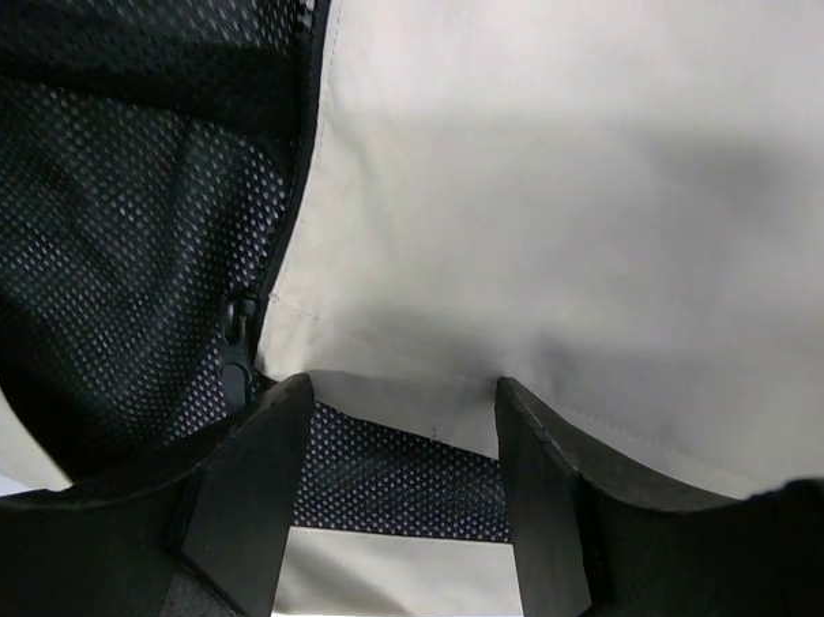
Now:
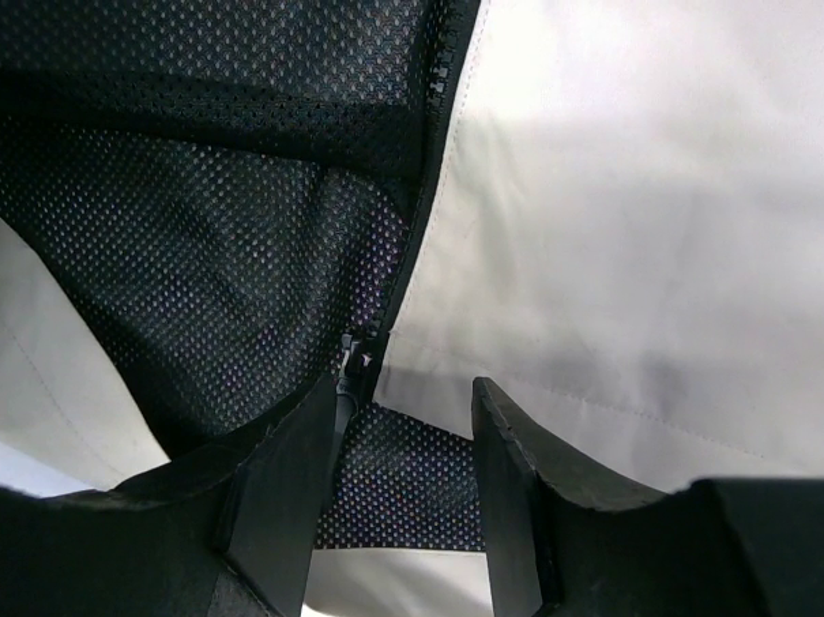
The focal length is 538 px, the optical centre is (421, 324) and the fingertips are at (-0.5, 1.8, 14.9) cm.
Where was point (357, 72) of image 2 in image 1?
[216, 6]
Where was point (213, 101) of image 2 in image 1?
[58, 33]
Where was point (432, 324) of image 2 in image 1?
[313, 290]
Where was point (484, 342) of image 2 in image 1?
[367, 312]
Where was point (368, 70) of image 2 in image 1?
[229, 5]
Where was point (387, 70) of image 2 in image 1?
[251, 5]
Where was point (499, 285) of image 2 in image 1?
[381, 250]
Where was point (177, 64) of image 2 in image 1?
out of view
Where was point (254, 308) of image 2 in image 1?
[123, 269]
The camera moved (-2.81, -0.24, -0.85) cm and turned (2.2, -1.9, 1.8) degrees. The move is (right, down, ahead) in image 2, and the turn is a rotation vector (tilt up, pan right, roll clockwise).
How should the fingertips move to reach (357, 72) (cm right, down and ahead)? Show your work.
Match in image 1: (216, 6)
Lens distortion: small
Corrected for the turn = (216, 6) rotated by (-2.2, 1.9, -1.8) degrees = (231, 43)
Shift in x = 231 - 357 = -126 px
Pixels from centre = 231 - 421 = -190 px
Depth = (focal length * move right - pixels from centre * move ahead) / shift = (538 * (-2.81) - (-190) * (-0.85)) / (-126) = (-1511.78 - 161.5) / (-126) = -1673.28 / (-126) = 13.3 cm
Right of the camera = (x - centre x) * depth / focal length = (357 - 421) * 13.3 / 538 = -1.6 cm
Down from the camera = (y - centre y) * depth / focal length = (72 - 324) * 13.3 / 538 = -6.2 cm
Offset = (right, down, depth) - fingertips = (-1.6, -6.2, 13.3) - (-0.5, 1.8, 14.9) = (-1.1, -8.0, -1.6) cm
Between the fingers? no
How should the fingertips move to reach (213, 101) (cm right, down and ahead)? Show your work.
Match in image 1: (58, 33)
Lens distortion: small
Corrected for the turn = (58, 33) rotated by (-2.2, 1.9, -1.8) degrees = (82, 76)
Shift in x = 82 - 213 = -131 px
Pixels from centre = 82 - 421 = -339 px
Depth = (focal length * move right - pixels from centre * move ahead) / shift = (538 * (-2.81) - (-339) * (-0.85)) / (-131) = (-1511.78 - 288.15) / (-131) = -1799.93 / (-131) = 13.7 cm
Right of the camera = (x - centre x) * depth / focal length = (213 - 421) * 13.7 / 538 = -5.3 cm
Down from the camera = (y - centre y) * depth / focal length = (101 - 324) * 13.7 / 538 = -5.7 cm
Offset = (right, down, depth) - fingertips = (-5.3, -5.7, 13.7) - (-0.5, 1.8, 14.9) = (-4.8, -7.5, -1.2) cm
Between the fingers? no
